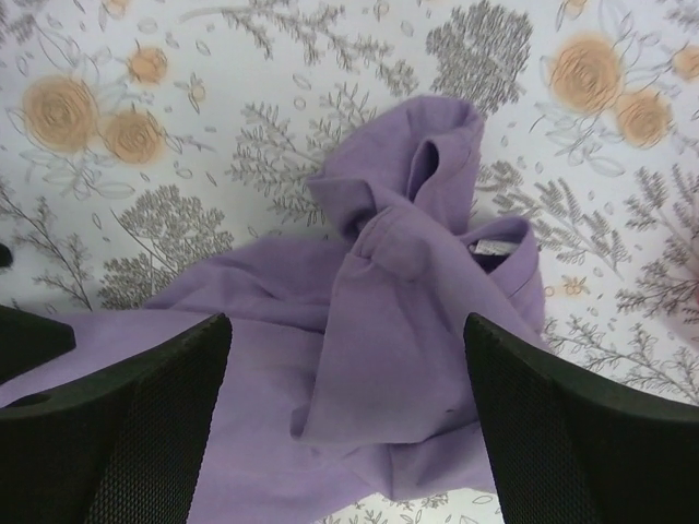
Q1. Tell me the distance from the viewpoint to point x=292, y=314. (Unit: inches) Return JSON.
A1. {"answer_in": 8.8}

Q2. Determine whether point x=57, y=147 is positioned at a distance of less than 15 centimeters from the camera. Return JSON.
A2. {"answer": false}

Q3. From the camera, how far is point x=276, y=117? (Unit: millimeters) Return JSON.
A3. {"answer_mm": 233}

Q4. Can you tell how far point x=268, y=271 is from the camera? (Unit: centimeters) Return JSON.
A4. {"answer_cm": 23.0}

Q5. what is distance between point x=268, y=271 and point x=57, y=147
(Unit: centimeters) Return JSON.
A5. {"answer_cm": 13.5}

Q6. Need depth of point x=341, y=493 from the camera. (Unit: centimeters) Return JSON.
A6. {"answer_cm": 26.2}

